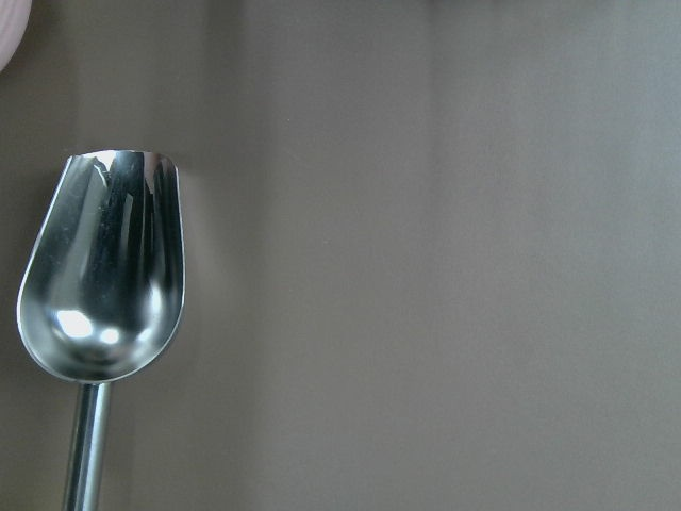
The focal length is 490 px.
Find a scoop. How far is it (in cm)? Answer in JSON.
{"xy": [101, 277], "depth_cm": 30.4}
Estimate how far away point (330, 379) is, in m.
0.333
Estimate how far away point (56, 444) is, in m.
0.331
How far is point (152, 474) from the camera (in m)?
0.332
